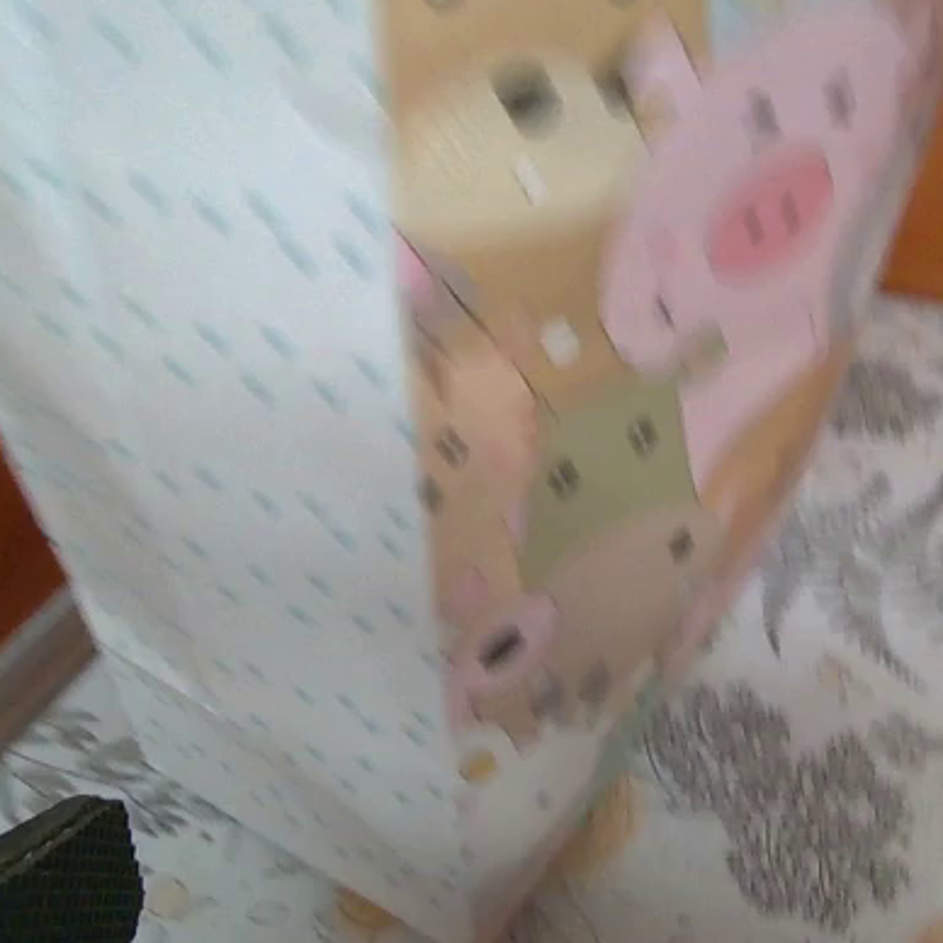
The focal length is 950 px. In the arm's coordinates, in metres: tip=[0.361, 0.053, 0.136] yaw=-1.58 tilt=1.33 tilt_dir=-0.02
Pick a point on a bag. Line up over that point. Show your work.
Bag: at (397, 288)
Where the gripper would land: below the picture
Gap right in the picture ≈ -0.024 m
Gap up in the picture ≈ 0.055 m
Picture right, in the arm's axes = (cos(yaw), sin(yaw)) = (cos(-1.58), sin(-1.58)) = (-0.009, -1.000)
Picture up, in the arm's axes = (-sin(yaw), cos(yaw)) = (1.000, -0.009)
Move = gap right × picture right + gap up × picture up = -0.024 × (-0.009, -1.000) + 0.055 × (1.000, -0.009) = (0.055, 0.024) m
Target = tip + move = (0.361, 0.053) + (0.055, 0.024) = (0.416, 0.077) m
Distance to move = √(0.055² + 0.024²) = 0.060 m
Already lined up (within 0.02 m)? 0.060 ≥ 0.02, so no
